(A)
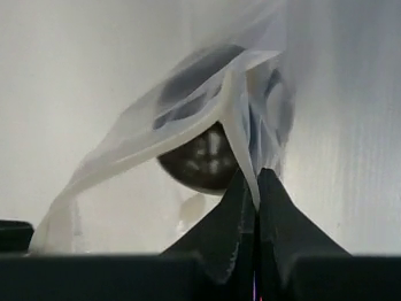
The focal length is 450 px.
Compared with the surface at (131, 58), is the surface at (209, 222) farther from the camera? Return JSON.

{"estimate": false}

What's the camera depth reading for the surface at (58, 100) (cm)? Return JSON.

{"estimate_cm": 32.4}

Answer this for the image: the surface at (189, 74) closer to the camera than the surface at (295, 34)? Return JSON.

{"estimate": false}

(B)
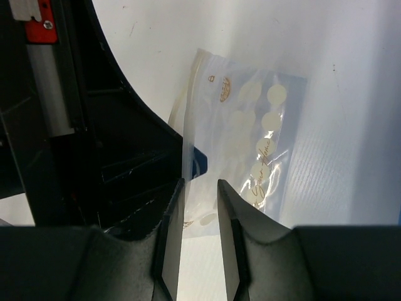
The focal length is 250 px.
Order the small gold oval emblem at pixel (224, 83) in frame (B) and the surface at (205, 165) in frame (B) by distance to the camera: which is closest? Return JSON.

{"estimate": "surface at (205, 165) in frame (B)"}

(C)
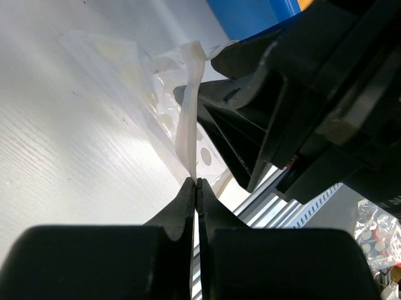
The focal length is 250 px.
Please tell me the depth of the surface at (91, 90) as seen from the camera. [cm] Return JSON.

{"estimate_cm": 22.8}

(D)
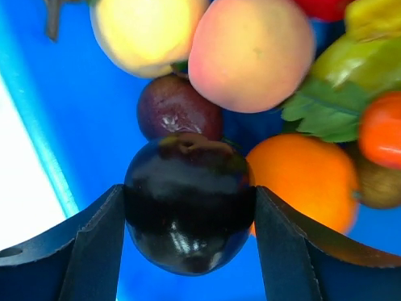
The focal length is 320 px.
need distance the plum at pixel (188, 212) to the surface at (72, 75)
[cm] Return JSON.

{"estimate_cm": 11.5}

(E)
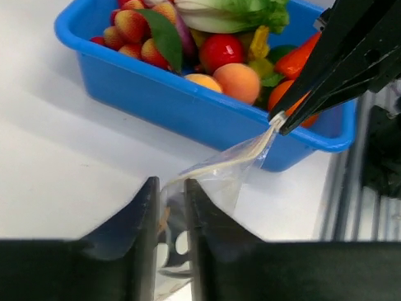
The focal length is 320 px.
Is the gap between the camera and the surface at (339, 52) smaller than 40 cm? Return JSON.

{"estimate": true}

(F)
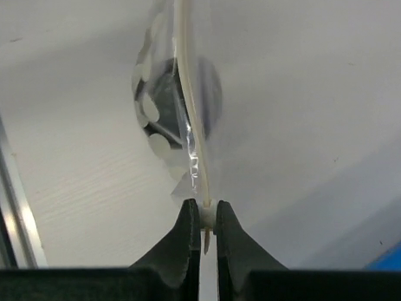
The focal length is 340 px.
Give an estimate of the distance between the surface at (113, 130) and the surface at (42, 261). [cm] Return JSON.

{"estimate_cm": 15.0}

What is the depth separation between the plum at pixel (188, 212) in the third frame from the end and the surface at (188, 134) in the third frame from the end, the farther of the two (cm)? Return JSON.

{"estimate_cm": 2.6}

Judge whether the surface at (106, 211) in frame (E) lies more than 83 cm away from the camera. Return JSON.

{"estimate": false}

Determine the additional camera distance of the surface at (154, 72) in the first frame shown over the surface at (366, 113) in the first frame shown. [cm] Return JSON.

{"estimate_cm": 5.2}

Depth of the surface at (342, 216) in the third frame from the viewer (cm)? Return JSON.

{"estimate_cm": 56.2}

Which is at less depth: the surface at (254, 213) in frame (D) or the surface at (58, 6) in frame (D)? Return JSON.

{"estimate": "surface at (254, 213) in frame (D)"}

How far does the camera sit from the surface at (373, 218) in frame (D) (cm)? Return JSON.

{"estimate_cm": 20.6}

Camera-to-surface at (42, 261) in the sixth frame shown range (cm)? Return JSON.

{"estimate_cm": 33.4}

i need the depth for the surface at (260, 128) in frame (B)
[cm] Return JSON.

{"estimate_cm": 25.2}

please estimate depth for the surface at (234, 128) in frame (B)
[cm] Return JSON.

{"estimate_cm": 25.8}

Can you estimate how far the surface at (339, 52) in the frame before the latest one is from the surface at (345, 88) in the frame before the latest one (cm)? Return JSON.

{"estimate_cm": 3.6}

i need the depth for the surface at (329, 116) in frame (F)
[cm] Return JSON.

{"estimate_cm": 37.9}

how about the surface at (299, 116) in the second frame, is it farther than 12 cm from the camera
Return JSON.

{"estimate": true}

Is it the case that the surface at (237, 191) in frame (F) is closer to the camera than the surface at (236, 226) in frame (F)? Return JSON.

{"estimate": false}

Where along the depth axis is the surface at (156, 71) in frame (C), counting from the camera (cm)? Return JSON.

{"estimate_cm": 25.0}

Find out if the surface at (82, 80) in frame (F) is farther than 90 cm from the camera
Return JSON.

{"estimate": false}

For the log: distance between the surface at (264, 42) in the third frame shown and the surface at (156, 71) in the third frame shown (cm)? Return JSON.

{"estimate_cm": 14.6}

